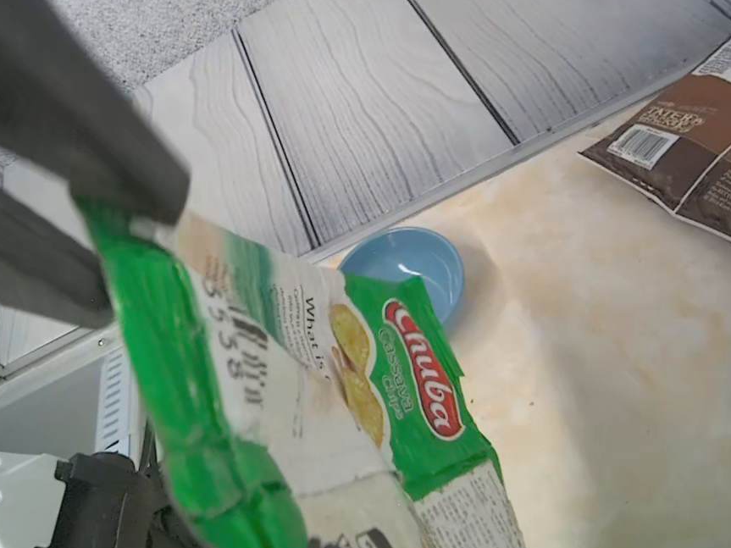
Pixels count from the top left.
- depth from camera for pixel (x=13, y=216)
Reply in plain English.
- Pixel (x=13, y=216) lies at roughly 0.084 meters from the camera.
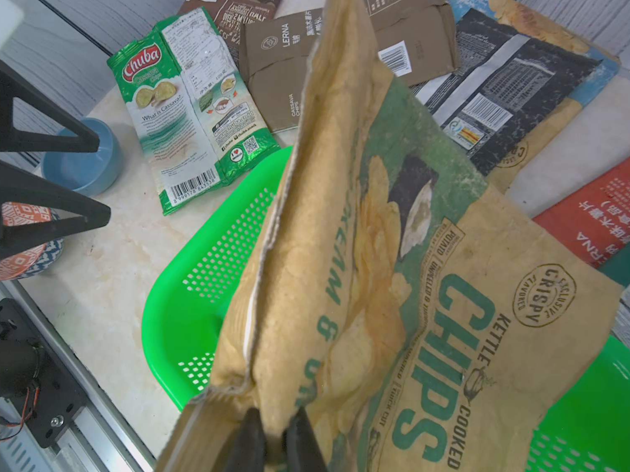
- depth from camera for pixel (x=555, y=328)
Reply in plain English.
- Pixel (x=555, y=328) lies at roughly 0.239 meters from the camera.
